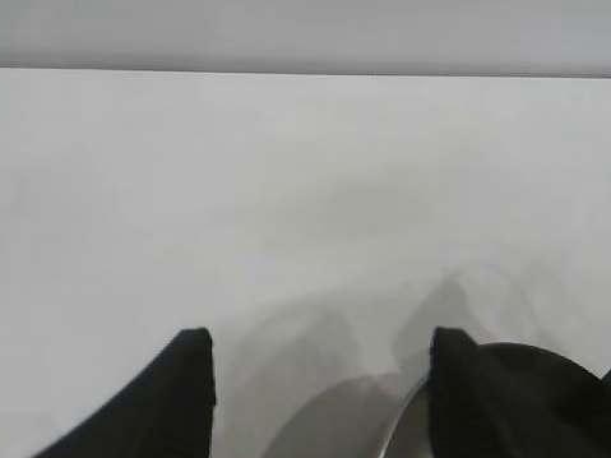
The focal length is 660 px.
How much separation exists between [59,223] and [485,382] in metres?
0.286

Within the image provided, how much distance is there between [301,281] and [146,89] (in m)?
0.150

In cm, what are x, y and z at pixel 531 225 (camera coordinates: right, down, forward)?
(17.3, -0.3, 50.2)

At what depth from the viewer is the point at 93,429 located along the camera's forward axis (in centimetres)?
8.6

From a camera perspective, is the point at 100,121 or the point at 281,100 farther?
the point at 281,100

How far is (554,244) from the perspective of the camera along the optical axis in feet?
1.650

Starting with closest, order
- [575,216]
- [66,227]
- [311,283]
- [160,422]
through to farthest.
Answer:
[160,422] → [66,227] → [311,283] → [575,216]

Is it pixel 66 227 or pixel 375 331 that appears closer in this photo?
pixel 66 227

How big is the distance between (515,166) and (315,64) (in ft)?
0.601

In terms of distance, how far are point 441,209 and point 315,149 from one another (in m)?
0.103

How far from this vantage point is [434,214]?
0.468 metres

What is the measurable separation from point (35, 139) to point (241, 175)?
118mm

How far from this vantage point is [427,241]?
45.3 cm

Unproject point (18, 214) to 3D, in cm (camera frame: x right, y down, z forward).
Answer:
(-14.1, -0.7, 33.1)

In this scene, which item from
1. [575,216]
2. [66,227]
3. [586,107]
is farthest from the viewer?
[586,107]

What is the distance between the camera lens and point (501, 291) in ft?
1.502

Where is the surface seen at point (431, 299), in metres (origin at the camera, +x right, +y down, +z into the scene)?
(0.083, 0.046, 0.430)

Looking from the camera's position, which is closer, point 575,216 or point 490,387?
point 490,387

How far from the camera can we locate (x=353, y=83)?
0.501 metres

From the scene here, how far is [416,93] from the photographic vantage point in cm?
52.6

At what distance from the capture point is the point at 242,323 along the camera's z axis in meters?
0.364

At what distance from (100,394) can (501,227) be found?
1.019ft

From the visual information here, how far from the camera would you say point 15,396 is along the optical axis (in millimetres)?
294
